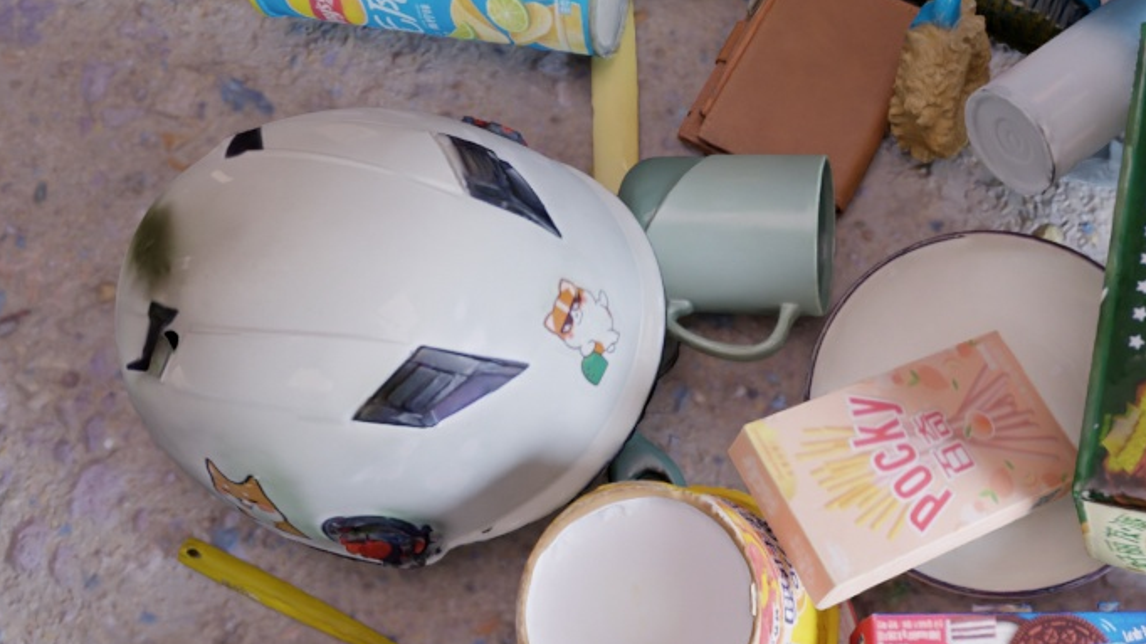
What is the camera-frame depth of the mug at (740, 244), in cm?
80.0
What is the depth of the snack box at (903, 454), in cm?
71.3
